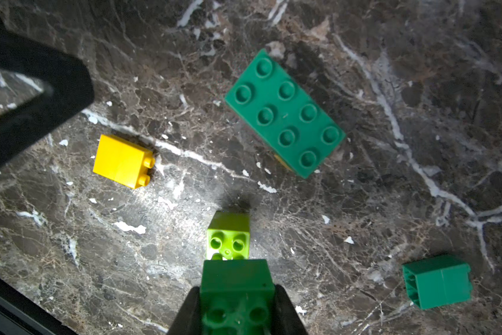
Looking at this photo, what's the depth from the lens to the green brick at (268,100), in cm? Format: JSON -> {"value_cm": 10.8}
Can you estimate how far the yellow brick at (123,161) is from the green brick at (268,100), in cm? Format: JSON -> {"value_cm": 12.6}
